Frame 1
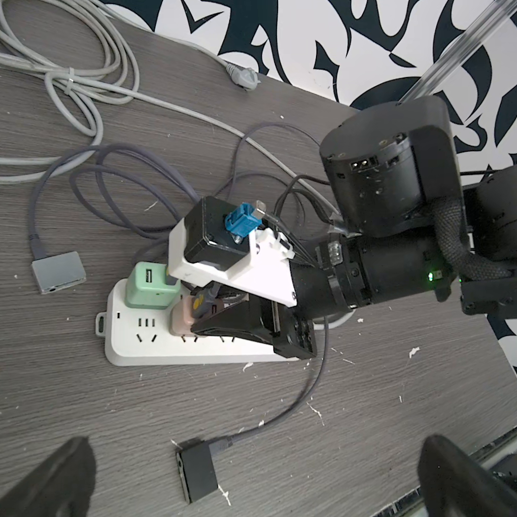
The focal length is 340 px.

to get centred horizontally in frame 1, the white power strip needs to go right.
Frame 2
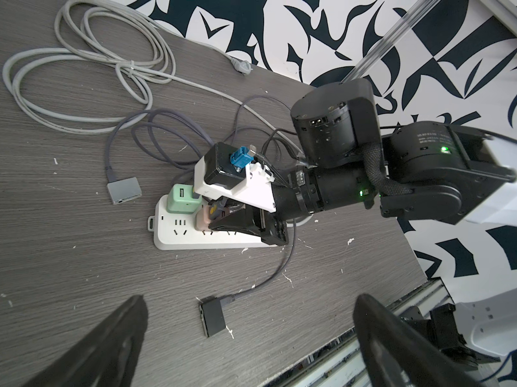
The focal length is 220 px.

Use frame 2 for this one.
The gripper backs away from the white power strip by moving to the right.
